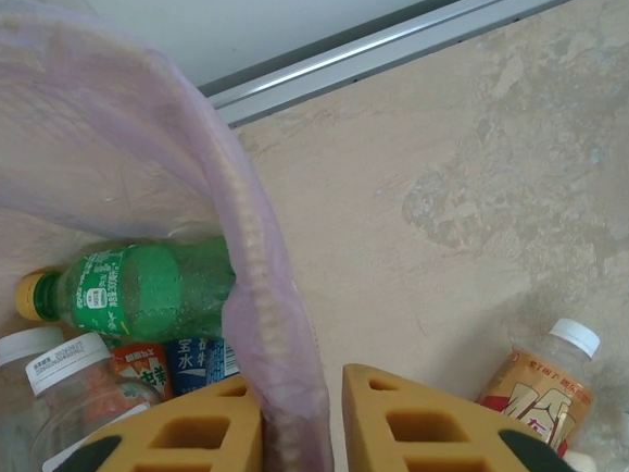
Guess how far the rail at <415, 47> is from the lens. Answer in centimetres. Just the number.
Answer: 42.8
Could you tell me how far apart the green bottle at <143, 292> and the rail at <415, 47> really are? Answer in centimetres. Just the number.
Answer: 35.7
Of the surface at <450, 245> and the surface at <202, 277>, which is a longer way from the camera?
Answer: surface at <450, 245>
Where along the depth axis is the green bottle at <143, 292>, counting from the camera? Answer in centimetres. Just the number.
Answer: 22.8
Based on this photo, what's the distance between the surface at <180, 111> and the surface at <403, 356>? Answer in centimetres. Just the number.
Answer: 31.5
